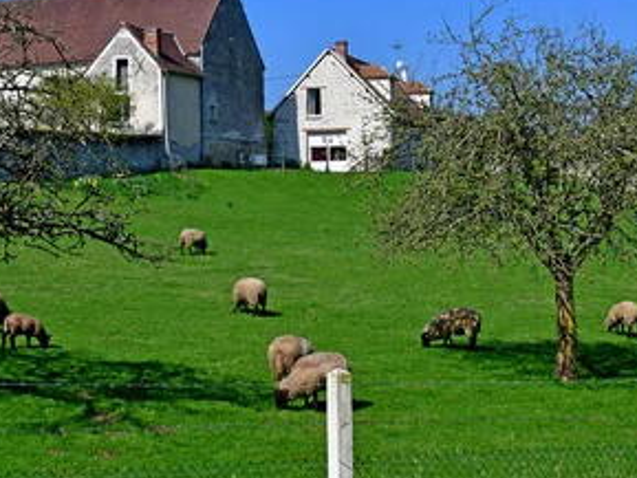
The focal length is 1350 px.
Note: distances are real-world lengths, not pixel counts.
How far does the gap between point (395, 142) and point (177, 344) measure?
661 centimetres

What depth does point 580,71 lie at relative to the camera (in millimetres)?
28171

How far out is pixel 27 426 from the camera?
20.5 m

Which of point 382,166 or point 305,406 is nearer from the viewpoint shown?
point 305,406

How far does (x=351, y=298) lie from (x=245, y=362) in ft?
37.1

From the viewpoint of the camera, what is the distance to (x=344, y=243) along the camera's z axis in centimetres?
5164

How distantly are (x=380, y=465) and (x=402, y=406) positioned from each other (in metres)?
6.20

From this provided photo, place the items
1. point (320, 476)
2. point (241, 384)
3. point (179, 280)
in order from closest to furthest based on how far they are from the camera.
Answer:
point (320, 476), point (241, 384), point (179, 280)

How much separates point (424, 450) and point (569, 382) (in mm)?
8254

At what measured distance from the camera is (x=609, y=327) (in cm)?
3685

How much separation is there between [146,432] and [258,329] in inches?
494

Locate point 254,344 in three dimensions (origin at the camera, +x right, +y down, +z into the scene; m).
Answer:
(-1.45, 2.39, 30.53)

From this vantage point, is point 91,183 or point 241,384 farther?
point 241,384

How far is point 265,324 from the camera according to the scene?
3357 cm

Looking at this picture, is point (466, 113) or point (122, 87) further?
point (122, 87)

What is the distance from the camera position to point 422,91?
101 ft

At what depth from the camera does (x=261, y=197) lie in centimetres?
6385

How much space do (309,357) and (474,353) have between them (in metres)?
8.82

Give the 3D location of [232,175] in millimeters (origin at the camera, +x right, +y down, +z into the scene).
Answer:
(-4512, -3355, 70579)

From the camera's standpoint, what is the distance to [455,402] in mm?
24910

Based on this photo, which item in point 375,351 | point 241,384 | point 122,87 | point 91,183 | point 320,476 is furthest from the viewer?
point 122,87

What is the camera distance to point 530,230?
27.1 meters

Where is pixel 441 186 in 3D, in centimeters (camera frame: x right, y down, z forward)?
(245, -105, 2689)
